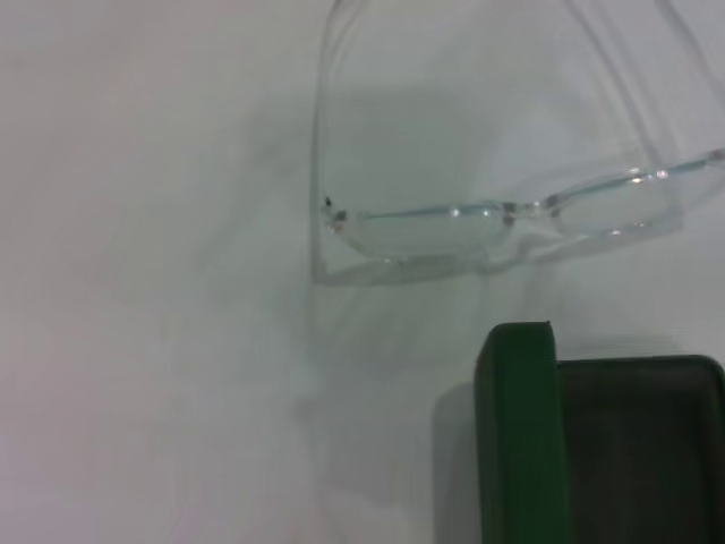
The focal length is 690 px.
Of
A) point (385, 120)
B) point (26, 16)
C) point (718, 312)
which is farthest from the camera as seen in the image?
point (26, 16)

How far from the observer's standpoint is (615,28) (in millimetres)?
303

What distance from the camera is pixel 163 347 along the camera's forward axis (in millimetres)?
299

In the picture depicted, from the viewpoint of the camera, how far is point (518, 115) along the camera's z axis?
0.30m

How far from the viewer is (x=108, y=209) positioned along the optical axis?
12.91 inches

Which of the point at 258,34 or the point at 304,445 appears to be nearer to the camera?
the point at 304,445

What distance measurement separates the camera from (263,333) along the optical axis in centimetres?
29.2

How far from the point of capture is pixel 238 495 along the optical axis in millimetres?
273

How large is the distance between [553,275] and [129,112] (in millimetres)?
218

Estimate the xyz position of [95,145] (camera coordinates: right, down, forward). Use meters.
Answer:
(-0.127, -0.064, 0.341)

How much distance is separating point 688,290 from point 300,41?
0.21m

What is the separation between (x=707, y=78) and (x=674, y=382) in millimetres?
129

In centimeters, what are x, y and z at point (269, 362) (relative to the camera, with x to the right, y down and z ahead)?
(-3.6, 3.6, 28.7)

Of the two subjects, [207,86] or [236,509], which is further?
[207,86]

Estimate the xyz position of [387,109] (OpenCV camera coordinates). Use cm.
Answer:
(1.5, -7.5, 31.4)

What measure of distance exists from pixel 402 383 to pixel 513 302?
0.179 feet

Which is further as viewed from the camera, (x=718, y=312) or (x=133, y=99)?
(x=133, y=99)

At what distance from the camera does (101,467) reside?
288 mm

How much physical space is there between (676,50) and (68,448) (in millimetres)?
306

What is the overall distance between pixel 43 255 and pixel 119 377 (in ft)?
0.25

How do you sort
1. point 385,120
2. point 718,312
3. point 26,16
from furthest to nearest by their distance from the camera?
1. point 26,16
2. point 385,120
3. point 718,312

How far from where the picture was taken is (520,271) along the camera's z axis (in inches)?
10.91

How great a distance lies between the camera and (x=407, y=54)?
32.1 centimetres
